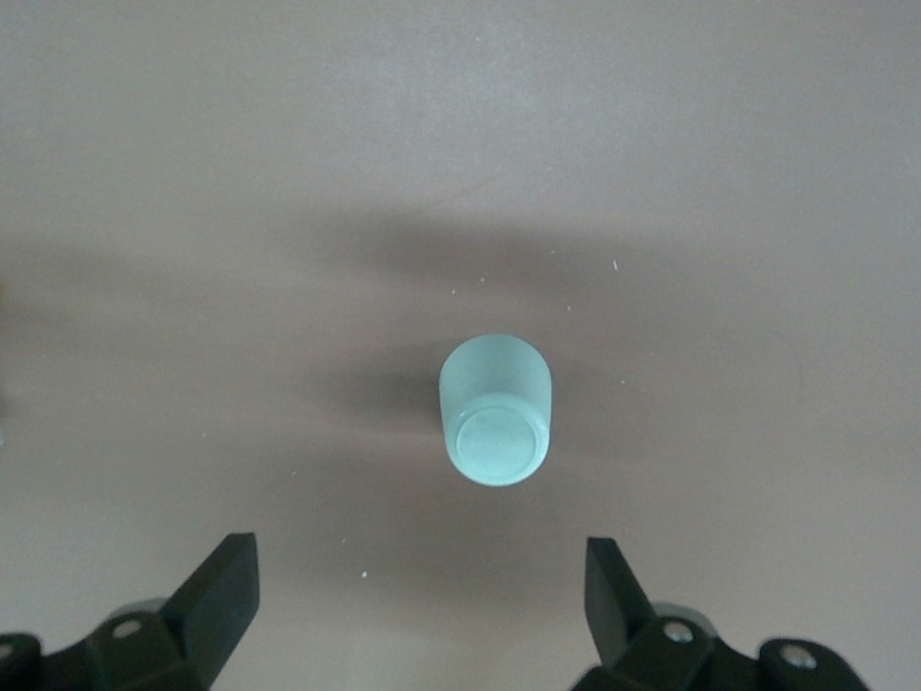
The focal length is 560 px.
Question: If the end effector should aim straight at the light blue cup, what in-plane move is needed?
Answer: 2.9 cm to the right / 2.2 cm up

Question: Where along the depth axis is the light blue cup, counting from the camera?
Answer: approximately 31.1 cm

